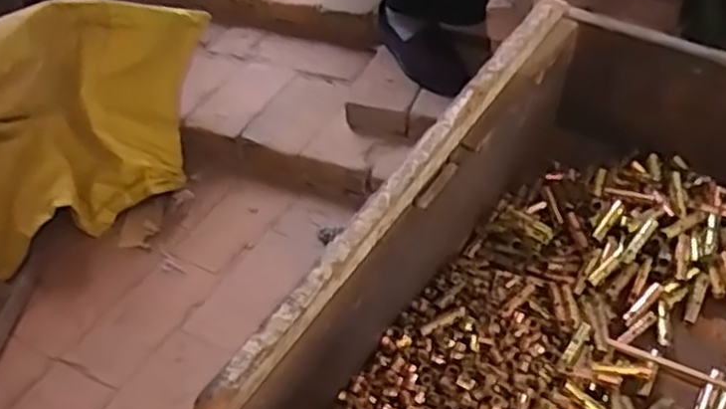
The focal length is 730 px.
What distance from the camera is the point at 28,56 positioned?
1075 mm

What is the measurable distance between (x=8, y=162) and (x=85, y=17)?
254 mm

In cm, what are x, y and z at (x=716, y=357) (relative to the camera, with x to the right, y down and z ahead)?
(24.3, 10.7, 51.2)

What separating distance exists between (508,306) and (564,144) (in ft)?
0.69

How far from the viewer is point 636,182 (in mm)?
610

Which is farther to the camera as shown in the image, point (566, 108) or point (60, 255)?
point (60, 255)

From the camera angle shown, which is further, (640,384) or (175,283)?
(175,283)

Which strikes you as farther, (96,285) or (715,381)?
(96,285)

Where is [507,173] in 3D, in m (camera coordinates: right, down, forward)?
(0.117, -0.024, 0.603)

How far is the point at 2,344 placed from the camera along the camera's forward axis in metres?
0.97

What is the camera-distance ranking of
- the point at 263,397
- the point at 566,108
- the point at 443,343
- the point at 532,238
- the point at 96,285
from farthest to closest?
the point at 96,285 > the point at 566,108 > the point at 532,238 > the point at 443,343 > the point at 263,397

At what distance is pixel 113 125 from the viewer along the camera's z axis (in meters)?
1.14

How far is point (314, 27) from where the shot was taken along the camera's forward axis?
148.4cm

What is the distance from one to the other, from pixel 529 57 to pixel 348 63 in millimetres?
944

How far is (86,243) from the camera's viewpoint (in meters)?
1.12

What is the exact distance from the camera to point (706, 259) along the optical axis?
0.55 m

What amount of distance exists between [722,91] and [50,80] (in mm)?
944

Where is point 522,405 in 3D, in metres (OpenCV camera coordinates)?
(0.100, 0.127, 0.461)

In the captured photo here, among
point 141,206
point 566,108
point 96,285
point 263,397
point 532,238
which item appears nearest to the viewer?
point 263,397

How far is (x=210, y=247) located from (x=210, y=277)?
0.05 metres

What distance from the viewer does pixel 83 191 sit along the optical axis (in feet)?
3.89

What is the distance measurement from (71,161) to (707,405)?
3.240 ft

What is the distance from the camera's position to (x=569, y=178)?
61.1cm
